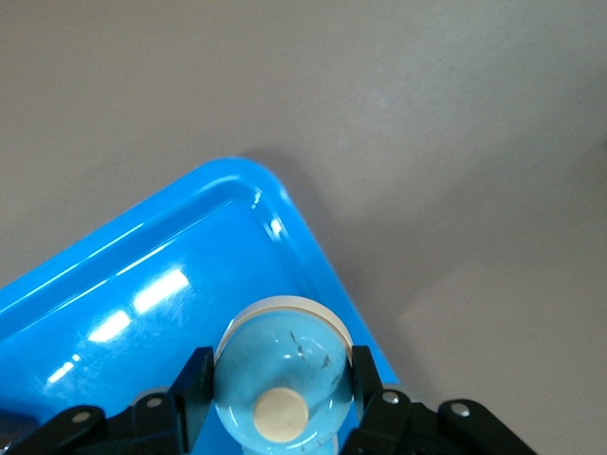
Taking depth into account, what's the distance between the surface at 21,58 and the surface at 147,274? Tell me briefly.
16.8 cm or so.
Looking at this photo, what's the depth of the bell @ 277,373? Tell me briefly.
Depth: 12.6 cm.
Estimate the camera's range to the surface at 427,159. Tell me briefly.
Somewhere near 23.9 cm.
